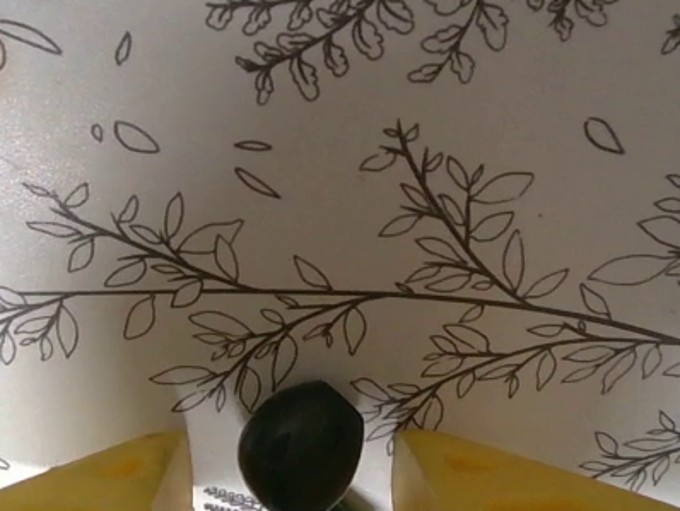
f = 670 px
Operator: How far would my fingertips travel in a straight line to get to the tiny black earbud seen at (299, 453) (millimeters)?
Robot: 16 millimeters.
